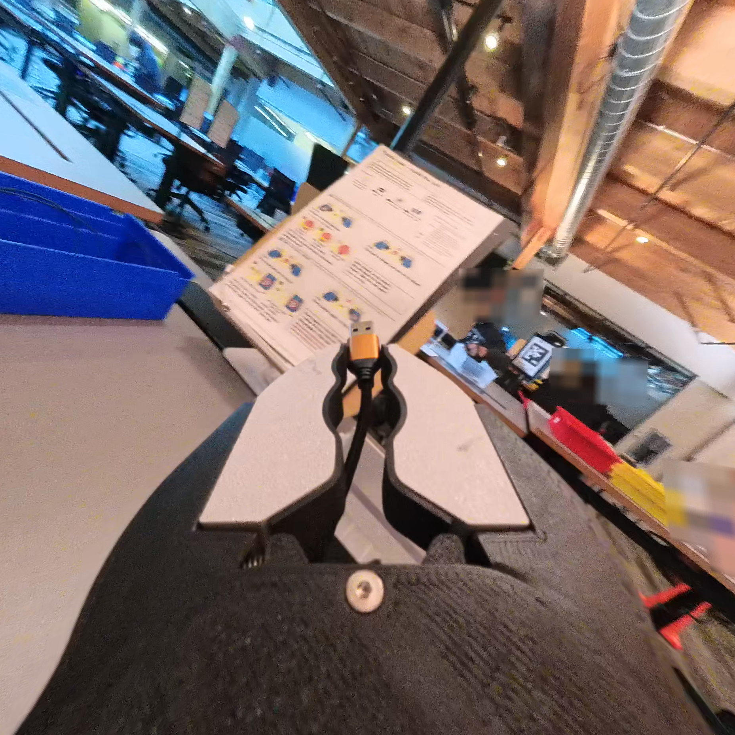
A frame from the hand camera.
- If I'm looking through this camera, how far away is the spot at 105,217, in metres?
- 0.57 m.
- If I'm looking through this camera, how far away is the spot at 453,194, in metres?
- 0.58 m.
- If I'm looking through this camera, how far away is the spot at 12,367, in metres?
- 0.34 m.
